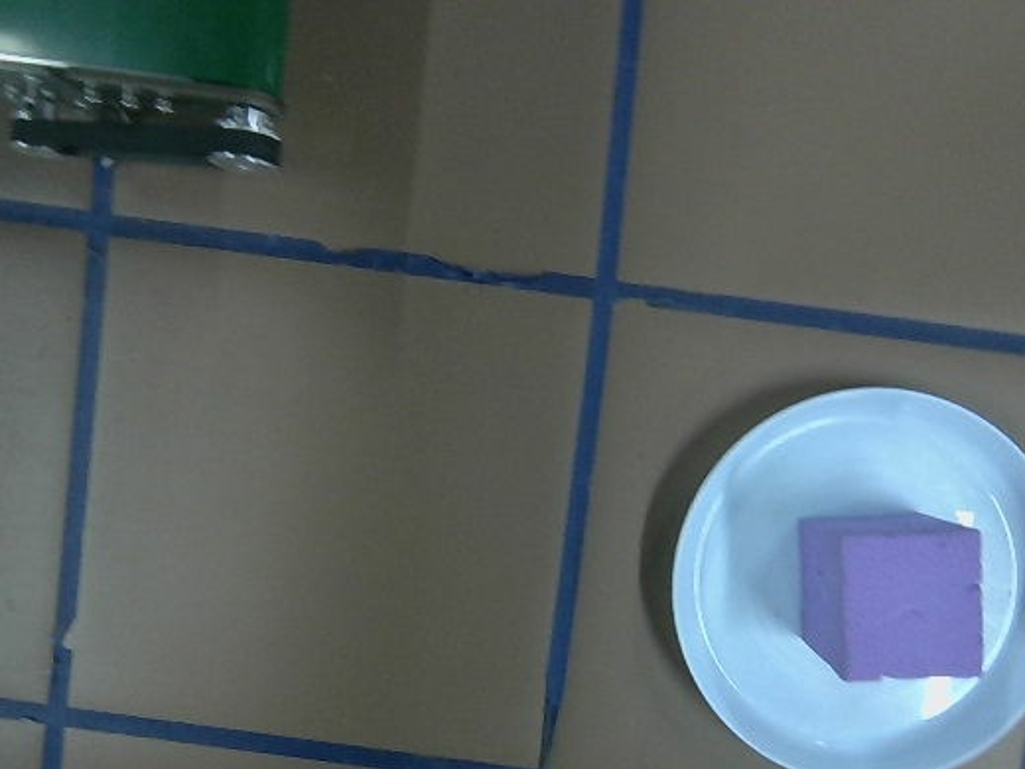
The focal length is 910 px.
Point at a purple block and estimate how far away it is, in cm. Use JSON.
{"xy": [891, 596], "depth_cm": 38.3}
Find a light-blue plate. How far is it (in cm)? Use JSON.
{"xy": [738, 493], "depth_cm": 44.2}
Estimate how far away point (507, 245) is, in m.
0.442
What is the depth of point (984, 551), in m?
0.447
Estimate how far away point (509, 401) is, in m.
0.448
